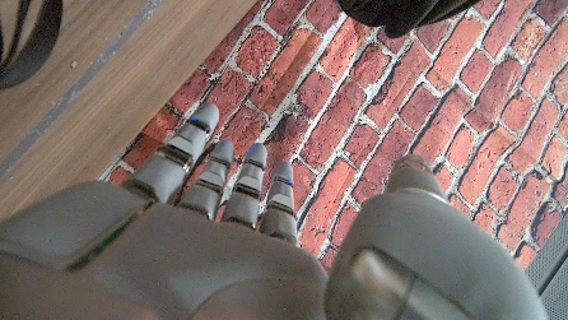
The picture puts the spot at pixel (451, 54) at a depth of 62.7cm.
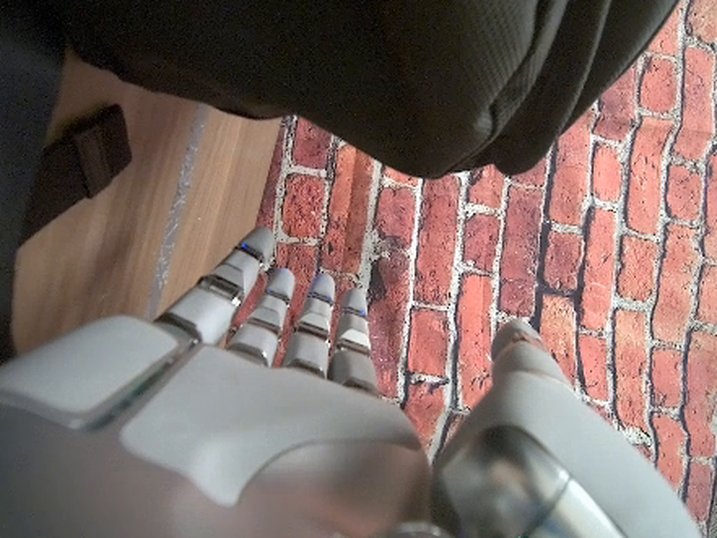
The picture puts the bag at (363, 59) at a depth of 8.8cm.
